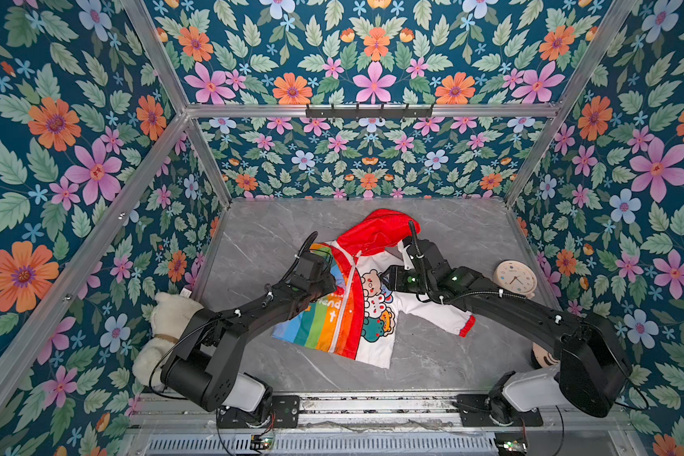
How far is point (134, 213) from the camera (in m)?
0.772
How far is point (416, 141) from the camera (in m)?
1.066
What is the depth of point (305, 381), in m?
0.807
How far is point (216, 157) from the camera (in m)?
1.111
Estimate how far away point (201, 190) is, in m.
1.097
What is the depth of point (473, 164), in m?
1.145
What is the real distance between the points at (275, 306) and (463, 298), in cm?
36.7
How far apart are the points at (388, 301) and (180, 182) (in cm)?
77.0
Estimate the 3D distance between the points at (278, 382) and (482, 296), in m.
0.587
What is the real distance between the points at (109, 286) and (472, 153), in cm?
116.7
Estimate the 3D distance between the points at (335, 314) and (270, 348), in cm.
21.0
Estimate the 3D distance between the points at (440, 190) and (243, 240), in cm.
80.5
